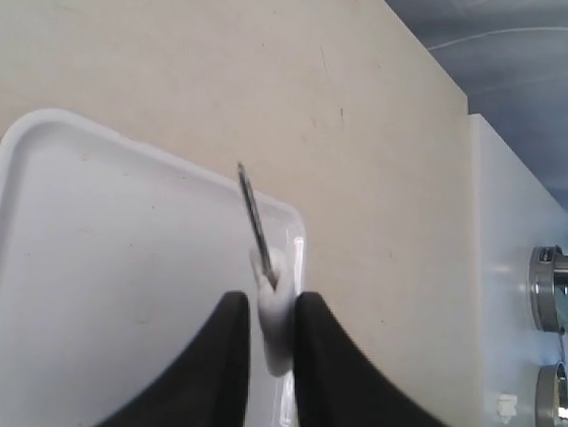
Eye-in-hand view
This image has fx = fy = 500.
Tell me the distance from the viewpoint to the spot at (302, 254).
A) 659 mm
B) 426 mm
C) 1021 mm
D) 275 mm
B
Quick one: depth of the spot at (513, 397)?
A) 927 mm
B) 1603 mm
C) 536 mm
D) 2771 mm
A
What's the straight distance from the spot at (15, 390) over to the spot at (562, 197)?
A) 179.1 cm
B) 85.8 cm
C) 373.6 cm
A
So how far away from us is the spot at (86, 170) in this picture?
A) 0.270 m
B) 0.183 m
A
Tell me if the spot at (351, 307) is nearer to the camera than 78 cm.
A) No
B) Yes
B
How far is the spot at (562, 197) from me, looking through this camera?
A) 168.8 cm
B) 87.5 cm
A
